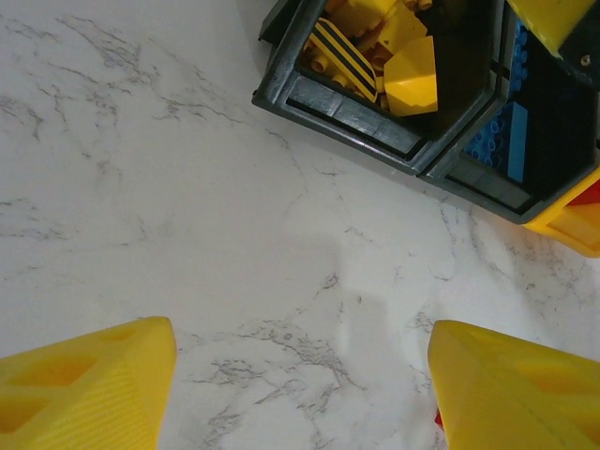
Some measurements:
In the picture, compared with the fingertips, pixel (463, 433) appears lower.
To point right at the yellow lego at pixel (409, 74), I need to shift 0.06 metres right and 0.04 metres up.
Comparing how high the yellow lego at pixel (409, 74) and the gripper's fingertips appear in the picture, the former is higher.
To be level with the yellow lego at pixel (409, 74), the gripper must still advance 0.16 metres.
